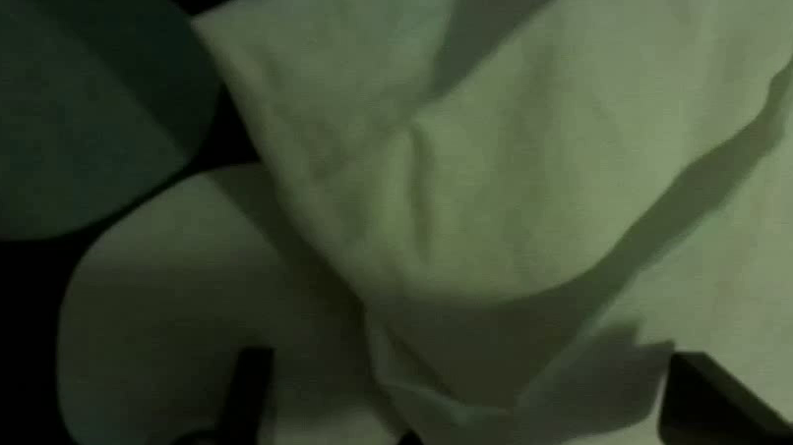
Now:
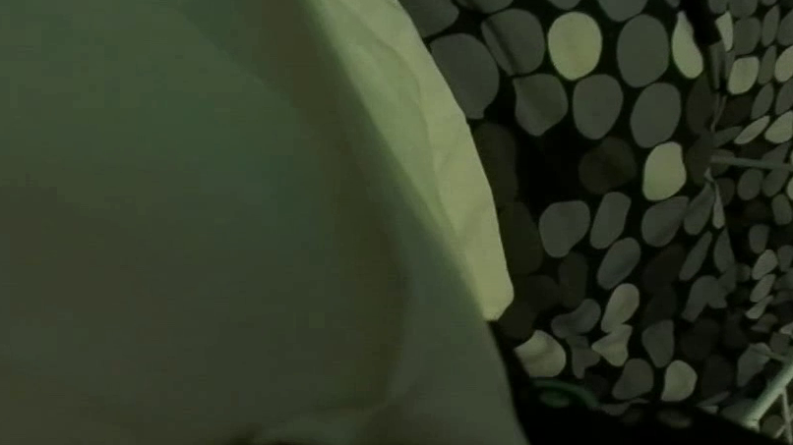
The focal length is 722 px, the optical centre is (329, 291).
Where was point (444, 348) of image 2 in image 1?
on the gripper
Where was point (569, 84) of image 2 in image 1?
out of view
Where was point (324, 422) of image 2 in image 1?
on the gripper
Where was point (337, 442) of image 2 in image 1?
on the gripper
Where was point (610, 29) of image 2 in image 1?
out of view
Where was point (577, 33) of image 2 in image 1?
out of view
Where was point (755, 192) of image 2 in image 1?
out of view
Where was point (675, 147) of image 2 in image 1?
out of view
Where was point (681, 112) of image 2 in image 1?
out of view
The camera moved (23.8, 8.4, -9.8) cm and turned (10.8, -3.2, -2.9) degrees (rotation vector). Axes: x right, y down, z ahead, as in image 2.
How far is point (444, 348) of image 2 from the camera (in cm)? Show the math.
Same point in image 1: it moves with the camera, so can't triangulate
Estimated depth ~ 11.7 cm
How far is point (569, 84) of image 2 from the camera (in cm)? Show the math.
Same point in image 1: out of view, so can't triangulate
Estimated depth ~ 43.0 cm
